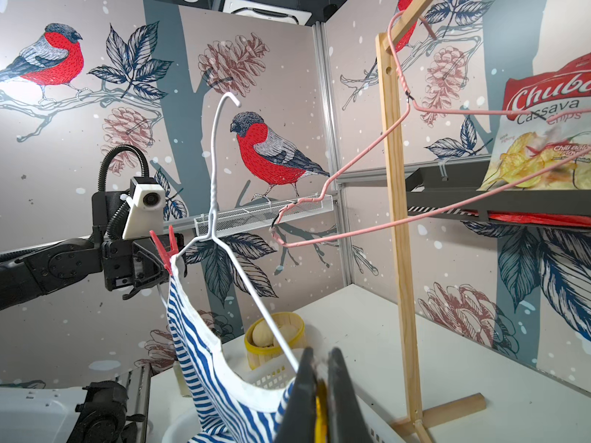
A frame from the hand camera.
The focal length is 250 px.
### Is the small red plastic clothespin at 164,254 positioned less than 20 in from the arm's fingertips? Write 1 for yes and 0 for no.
1

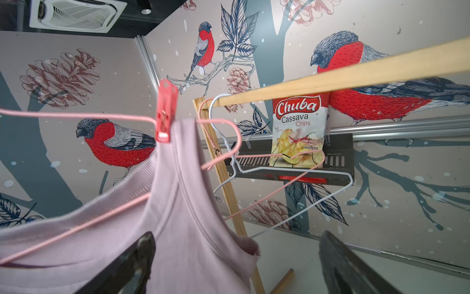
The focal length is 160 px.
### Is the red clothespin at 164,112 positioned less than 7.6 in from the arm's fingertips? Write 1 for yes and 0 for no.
1

